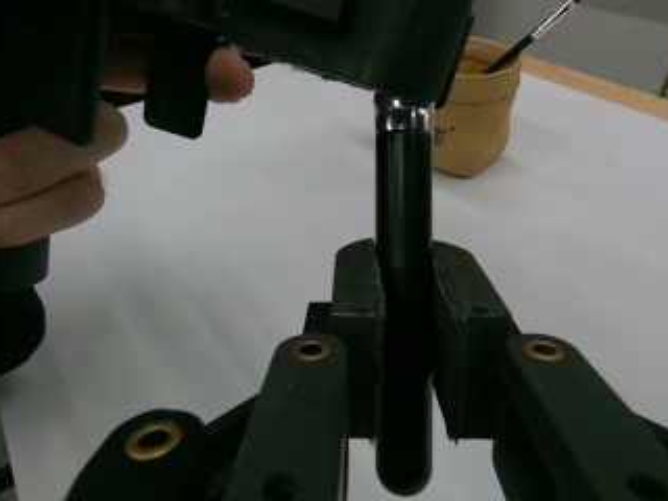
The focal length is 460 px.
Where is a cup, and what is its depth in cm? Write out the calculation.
Position in the image: (472, 120)
Edges: (462, 177), (488, 39)
Size in pixels = √((488 − 462)² + (177 − 39)²) = 140 px
True size ≈ 10.0 cm
Distance = focal length × true size / size in pixels = 460 × 10.0 / 140 = 32.9 cm
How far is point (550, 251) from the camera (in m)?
0.27
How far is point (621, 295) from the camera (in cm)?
24.7
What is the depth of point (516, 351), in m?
0.07
